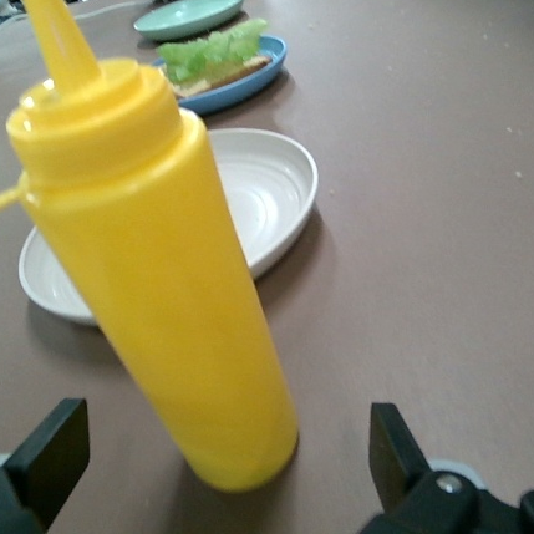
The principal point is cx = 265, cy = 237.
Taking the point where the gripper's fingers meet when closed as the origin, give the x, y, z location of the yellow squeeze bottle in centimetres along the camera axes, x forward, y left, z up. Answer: -6.5, 1.9, 6.8
